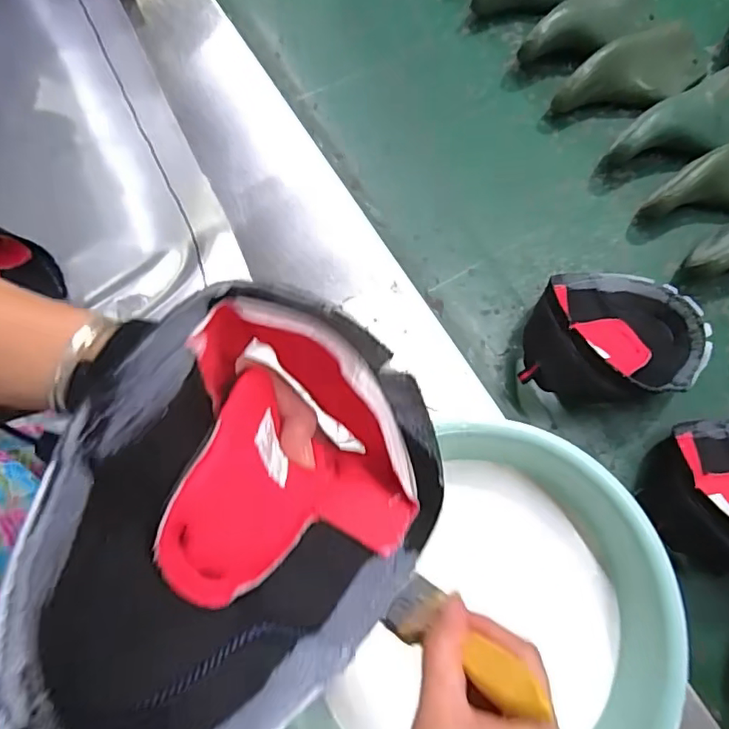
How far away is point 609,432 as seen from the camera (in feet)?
1.918

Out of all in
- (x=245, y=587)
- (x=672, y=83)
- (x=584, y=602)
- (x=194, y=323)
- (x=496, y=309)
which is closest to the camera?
(x=194, y=323)

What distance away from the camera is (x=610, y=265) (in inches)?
24.99

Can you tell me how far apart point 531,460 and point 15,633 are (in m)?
0.370

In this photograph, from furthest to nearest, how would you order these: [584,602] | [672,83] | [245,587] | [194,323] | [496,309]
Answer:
[672,83] > [496,309] > [584,602] > [245,587] > [194,323]

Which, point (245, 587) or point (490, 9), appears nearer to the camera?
point (245, 587)

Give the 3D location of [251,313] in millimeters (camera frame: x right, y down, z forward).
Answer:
(-49, -23, 253)

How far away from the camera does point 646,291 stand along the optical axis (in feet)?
1.990

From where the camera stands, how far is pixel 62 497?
207mm

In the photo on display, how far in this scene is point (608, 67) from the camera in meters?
0.645

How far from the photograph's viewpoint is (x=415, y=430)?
0.295 metres

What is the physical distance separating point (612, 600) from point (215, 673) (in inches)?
13.76

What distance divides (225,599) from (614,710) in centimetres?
33.2

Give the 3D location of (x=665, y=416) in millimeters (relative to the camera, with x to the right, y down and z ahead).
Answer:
(330, 57, 578)

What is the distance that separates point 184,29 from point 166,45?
31 millimetres

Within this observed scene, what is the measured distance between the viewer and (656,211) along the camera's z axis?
61.1 cm

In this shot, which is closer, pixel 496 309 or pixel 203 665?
pixel 203 665

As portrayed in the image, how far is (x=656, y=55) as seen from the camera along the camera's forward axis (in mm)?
665

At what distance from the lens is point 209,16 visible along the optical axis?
69.0cm

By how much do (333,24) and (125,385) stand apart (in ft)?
2.275

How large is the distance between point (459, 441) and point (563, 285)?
0.793 feet

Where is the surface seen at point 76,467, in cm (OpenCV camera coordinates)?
(-10.0, 3.6, 21.1)

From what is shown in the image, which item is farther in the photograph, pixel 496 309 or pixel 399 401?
pixel 496 309
